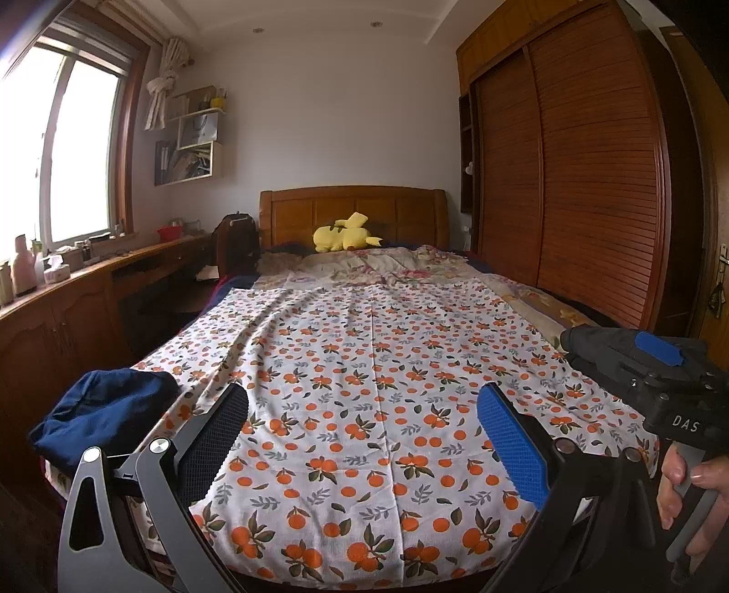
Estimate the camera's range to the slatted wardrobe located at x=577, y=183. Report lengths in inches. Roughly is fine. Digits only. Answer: 33
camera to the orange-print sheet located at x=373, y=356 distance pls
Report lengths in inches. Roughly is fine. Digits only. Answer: 28
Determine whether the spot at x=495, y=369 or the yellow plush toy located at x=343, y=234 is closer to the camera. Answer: spot at x=495, y=369
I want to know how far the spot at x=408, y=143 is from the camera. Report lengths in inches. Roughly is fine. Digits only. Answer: 80
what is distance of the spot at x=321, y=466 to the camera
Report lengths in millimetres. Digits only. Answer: 379
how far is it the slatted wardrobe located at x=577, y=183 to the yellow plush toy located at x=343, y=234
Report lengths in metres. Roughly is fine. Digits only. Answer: 1.53
